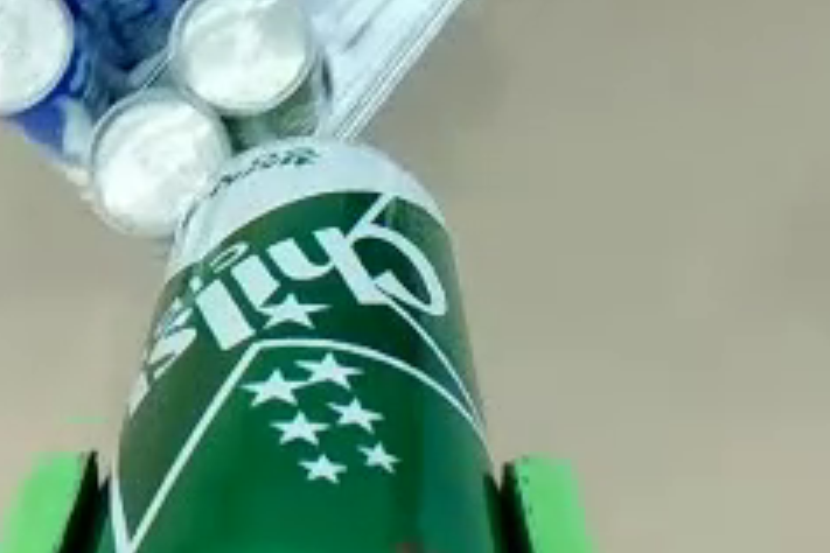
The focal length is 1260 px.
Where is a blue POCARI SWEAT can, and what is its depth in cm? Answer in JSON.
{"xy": [15, 57], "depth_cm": 45.1}
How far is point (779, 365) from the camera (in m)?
0.547
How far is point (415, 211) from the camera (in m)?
0.195
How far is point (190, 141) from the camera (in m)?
0.441
